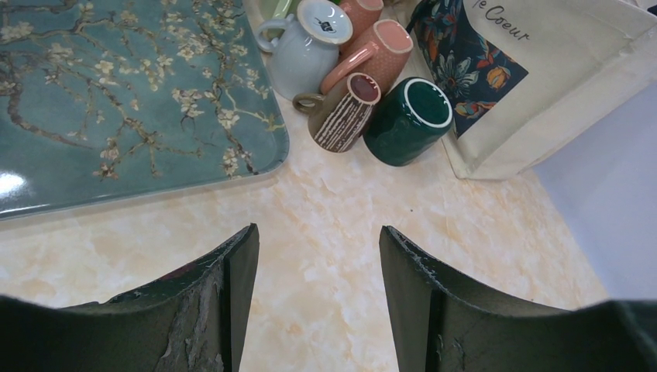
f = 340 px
Pulling the bag near column 537, row 63 to centre it in the picture: is the trailing edge its left or right side? Format: JSON -> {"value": "right"}
Measuring x from the photo's centre, increasing to the right, is the bag near column 537, row 63's horizontal error positive or negative? Format: JSON -> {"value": "positive"}
